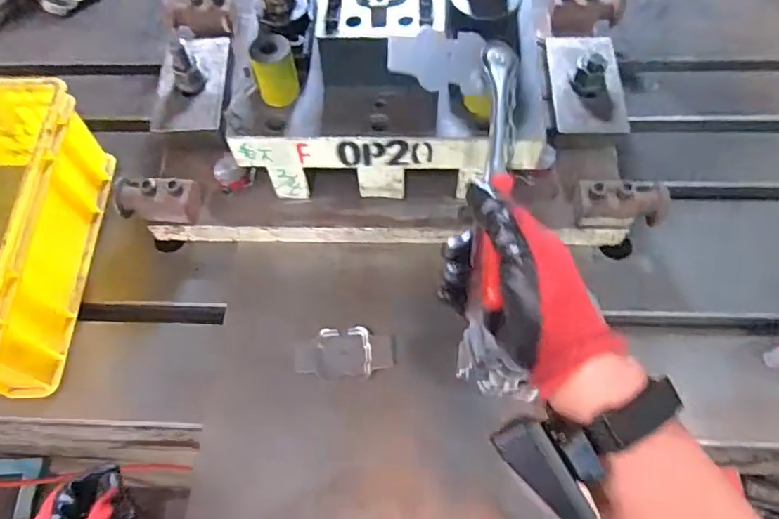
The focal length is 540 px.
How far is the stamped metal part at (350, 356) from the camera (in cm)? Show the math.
Opposite edges: (294, 357), (393, 351)
Actual size ≈ 10.5 cm
Size in the image = √((393 - 294)² + (357 - 351)²) = 99 px
Distance from the camera = focal length × actual size / size in the image = 540 × 10.5 / 99 = 57.3 cm
